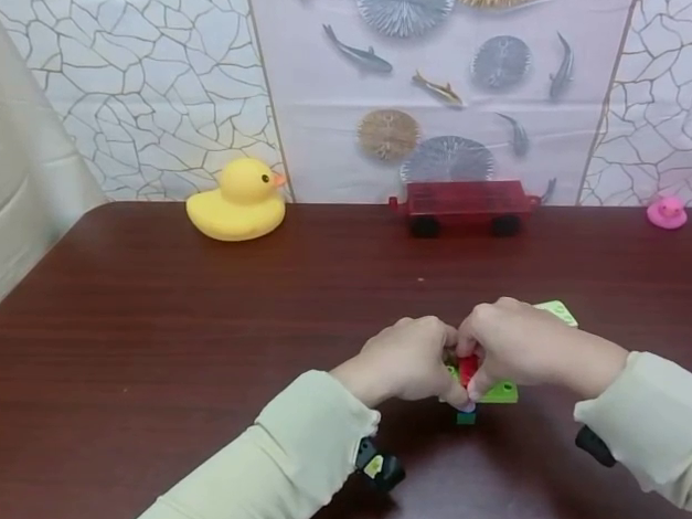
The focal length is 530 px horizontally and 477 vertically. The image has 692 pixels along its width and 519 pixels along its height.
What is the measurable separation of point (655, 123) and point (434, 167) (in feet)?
0.89

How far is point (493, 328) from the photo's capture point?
37.1 cm

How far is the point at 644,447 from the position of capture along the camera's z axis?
0.979 feet

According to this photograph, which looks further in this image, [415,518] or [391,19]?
[391,19]

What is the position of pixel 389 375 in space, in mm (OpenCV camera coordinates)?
(31, 88, 374)

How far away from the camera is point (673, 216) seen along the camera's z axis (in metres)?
0.62

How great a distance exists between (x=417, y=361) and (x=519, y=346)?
0.07 m

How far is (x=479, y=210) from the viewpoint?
25.69 inches

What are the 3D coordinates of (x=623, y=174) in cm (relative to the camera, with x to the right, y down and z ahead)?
(36.2, -12.2, 65.4)

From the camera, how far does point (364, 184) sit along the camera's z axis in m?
0.71

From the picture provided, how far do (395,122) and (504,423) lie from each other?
1.269 feet

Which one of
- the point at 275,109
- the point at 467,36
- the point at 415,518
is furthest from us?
the point at 275,109

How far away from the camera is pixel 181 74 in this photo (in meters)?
0.62

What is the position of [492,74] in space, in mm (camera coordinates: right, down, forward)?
(163, -228, 564)

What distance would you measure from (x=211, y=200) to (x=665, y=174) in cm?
58.4

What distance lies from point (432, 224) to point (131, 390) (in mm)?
378

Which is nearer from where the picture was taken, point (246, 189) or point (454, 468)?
point (454, 468)

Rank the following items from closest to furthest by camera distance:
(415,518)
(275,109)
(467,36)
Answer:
(415,518)
(467,36)
(275,109)

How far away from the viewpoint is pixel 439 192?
2.246ft

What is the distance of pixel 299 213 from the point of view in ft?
2.43

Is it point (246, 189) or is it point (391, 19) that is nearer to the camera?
point (391, 19)

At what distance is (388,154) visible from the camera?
67.0 cm

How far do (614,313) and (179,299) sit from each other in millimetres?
480
